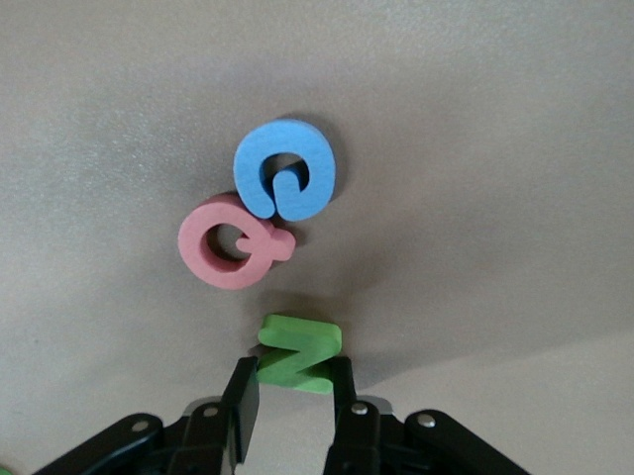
Operator: Give me the depth of point [175, 409].
Robot: ~18.0 cm
Operator: What's the range from the camera to point [410, 248]?
Robot: ~13.3 cm
Operator: Can you estimate how far point [175, 409] is from point [40, 223]?
Robot: ~10.1 cm
Operator: Work out which of point [338, 47] and point [348, 212] is closer to the camera.
Robot: point [338, 47]
Operator: Check whether the distance from the camera to point [461, 234] is below 6.8 cm.
Robot: no
